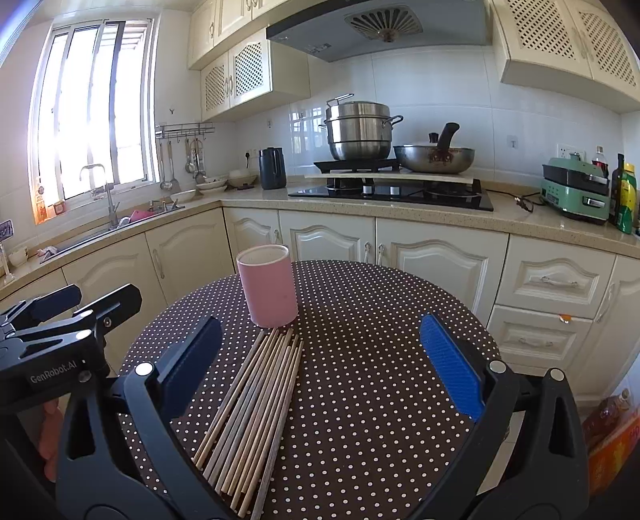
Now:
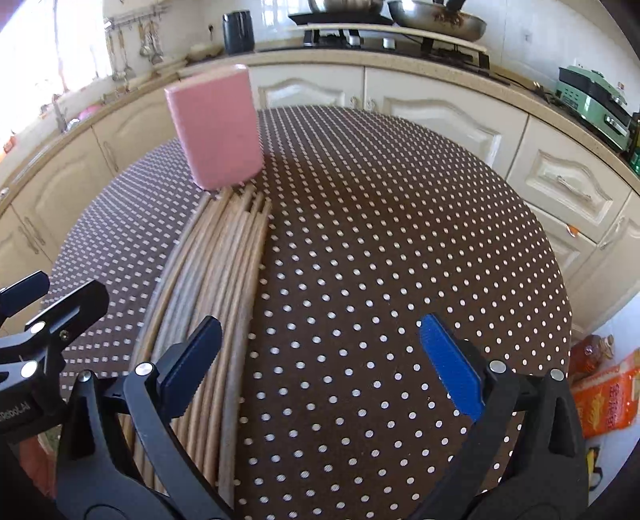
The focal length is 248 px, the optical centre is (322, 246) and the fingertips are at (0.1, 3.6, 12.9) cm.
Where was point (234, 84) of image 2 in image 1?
[281, 266]
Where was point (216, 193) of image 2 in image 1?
[268, 331]
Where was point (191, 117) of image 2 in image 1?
[254, 281]
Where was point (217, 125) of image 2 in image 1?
[271, 290]
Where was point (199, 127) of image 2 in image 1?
[259, 289]
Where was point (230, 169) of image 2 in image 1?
[278, 317]
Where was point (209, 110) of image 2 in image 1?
[266, 281]
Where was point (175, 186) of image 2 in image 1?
[237, 317]
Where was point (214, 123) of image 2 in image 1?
[269, 288]
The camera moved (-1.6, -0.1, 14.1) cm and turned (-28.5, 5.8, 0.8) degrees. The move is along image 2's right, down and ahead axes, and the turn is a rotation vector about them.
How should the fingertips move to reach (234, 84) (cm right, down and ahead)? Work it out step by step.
Match in image 1: (281, 266)
Lens distortion: too large to triangulate
Depth ≈ 16.6 cm
Right of the camera ≈ -7.4 cm
Down from the camera ≈ -13.6 cm
From the fingertips = (right, down, depth) - fingertips = (-7.4, -13.6, 16.6) - (0.1, 3.6, 12.9) = (-7.5, -17.2, 3.7) cm
Is that point where the fingertips would close? no
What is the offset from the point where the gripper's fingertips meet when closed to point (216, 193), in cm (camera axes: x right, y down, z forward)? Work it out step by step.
Match in image 1: (268, 331)
Lens distortion: too large to triangulate
Depth ≈ 22.3 cm
Right of the camera ≈ -10.4 cm
Down from the camera ≈ -5.1 cm
From the fingertips = (right, down, depth) - fingertips = (-10.4, -5.1, 22.3) - (0.1, 3.6, 12.9) = (-10.5, -8.7, 9.4) cm
Is that point where the fingertips would close? no
